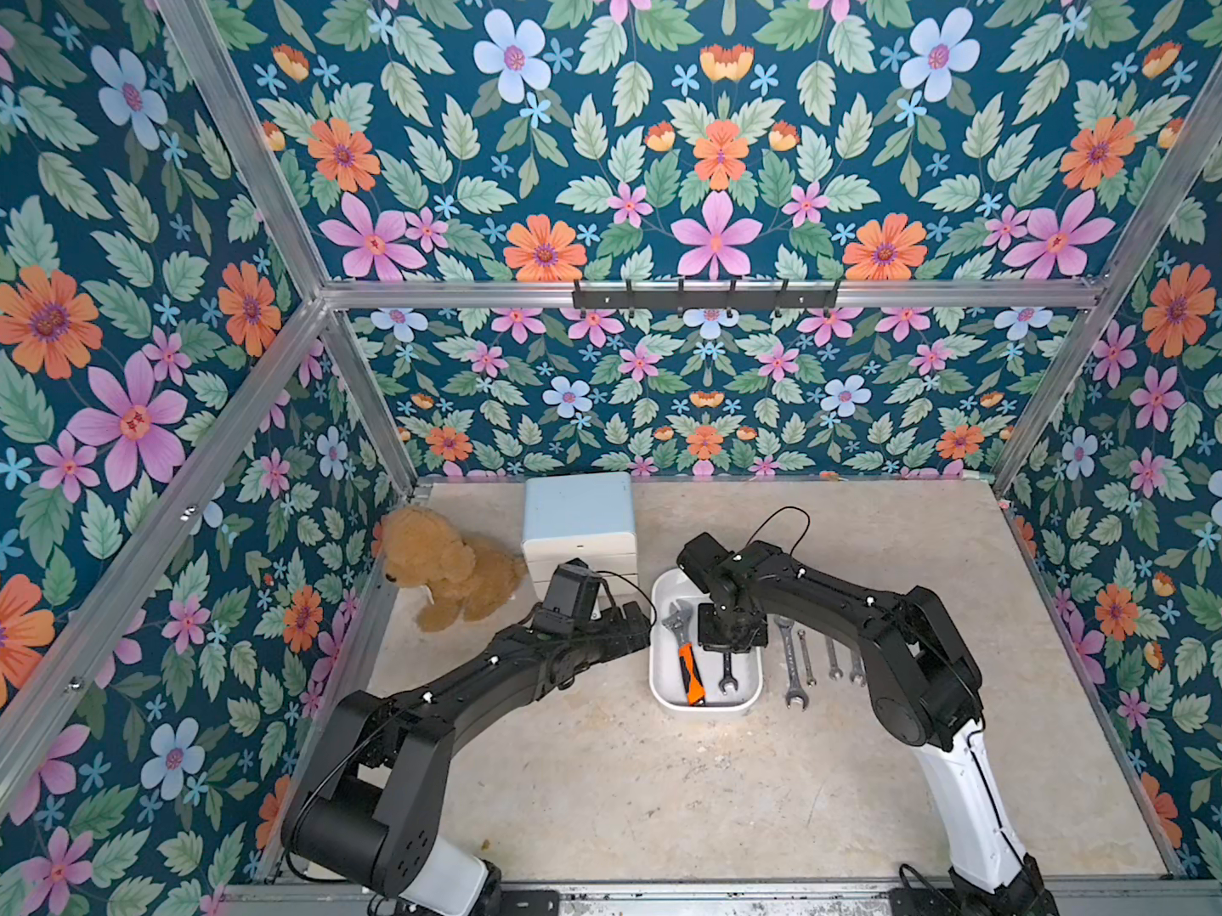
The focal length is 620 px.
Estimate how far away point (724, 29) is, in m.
0.711
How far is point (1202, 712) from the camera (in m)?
0.811
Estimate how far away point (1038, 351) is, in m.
1.050
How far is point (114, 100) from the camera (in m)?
0.628
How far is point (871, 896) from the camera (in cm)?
78.2
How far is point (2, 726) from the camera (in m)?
0.511
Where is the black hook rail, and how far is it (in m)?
(631, 300), 0.937 m
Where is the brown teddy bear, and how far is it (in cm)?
(461, 574), 92.1 cm
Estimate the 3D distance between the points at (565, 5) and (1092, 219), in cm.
75.1
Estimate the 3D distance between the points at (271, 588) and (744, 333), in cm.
81.4
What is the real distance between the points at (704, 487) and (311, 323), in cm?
70.9
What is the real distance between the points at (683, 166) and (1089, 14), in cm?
48.4
